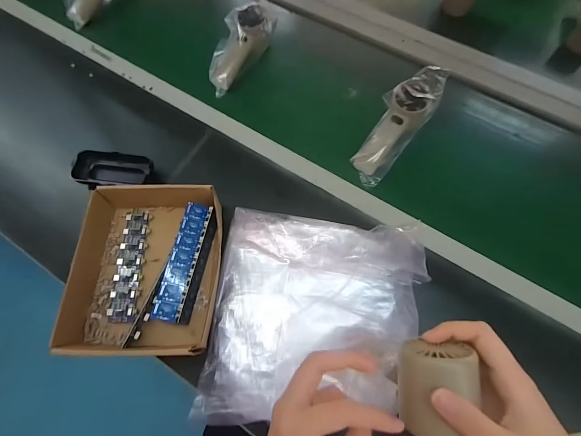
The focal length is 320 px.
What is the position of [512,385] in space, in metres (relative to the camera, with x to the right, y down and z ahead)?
(0.149, 0.112, 0.212)

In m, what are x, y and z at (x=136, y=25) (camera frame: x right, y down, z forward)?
(-0.306, -0.384, 0.632)

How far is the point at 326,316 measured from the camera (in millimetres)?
395

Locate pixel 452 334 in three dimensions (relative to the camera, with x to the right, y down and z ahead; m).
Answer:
(0.124, 0.089, 0.243)

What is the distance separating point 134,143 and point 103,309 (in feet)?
1.549

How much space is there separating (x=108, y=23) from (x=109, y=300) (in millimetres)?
562

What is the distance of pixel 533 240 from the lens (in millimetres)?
748

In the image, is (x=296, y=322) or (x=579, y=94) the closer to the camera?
(x=296, y=322)

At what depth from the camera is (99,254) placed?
419mm

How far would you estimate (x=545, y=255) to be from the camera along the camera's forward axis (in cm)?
74.6

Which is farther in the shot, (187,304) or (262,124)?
(262,124)

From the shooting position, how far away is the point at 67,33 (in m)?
0.610

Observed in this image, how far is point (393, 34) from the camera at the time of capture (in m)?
0.628

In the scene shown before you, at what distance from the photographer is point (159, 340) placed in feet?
1.249

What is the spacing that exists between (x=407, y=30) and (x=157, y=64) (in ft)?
1.615

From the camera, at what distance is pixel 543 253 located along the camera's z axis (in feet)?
2.447

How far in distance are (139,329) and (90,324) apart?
0.070 m

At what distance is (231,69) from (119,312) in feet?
1.389

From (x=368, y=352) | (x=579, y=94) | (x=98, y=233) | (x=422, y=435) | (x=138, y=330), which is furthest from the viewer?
(x=579, y=94)

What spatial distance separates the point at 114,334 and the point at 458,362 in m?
0.376

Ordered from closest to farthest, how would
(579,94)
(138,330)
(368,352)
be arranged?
(368,352) → (138,330) → (579,94)

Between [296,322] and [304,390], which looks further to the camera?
[296,322]

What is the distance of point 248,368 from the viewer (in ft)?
1.224
